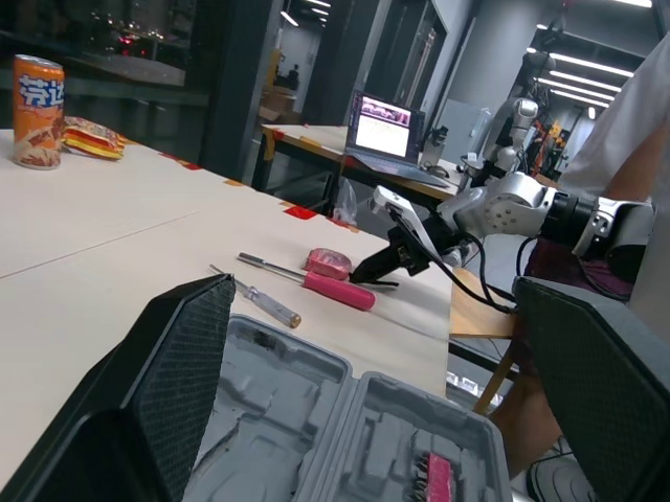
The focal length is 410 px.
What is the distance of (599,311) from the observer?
7.5cm

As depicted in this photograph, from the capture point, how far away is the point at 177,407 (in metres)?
0.069

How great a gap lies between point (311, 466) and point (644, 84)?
0.990m

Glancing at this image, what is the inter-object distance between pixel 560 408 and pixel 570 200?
0.412m

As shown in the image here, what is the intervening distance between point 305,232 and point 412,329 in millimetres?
257

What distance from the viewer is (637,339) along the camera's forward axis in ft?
0.224

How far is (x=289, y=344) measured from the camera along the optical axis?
352 millimetres

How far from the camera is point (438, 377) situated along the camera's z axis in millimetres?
402

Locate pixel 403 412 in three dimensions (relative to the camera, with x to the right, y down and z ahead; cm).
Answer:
(4.6, 12.8, 32.7)

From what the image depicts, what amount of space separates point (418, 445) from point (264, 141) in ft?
4.371

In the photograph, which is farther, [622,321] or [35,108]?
[35,108]

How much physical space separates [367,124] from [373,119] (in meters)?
0.033

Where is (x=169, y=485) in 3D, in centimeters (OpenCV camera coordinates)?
(-2.9, 3.8, 6.5)

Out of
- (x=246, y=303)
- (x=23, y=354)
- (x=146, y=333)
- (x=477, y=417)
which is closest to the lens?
(x=146, y=333)

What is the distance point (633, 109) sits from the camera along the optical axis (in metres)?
0.852

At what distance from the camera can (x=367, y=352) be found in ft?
1.325

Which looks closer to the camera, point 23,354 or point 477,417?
point 23,354

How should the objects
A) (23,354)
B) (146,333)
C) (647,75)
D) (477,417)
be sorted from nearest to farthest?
(146,333)
(23,354)
(477,417)
(647,75)

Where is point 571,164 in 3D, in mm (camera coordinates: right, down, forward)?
(536, -209, 973)

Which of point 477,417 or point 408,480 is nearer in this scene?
point 408,480

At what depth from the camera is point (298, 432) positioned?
27.6 cm

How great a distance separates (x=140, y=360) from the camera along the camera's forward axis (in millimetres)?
62
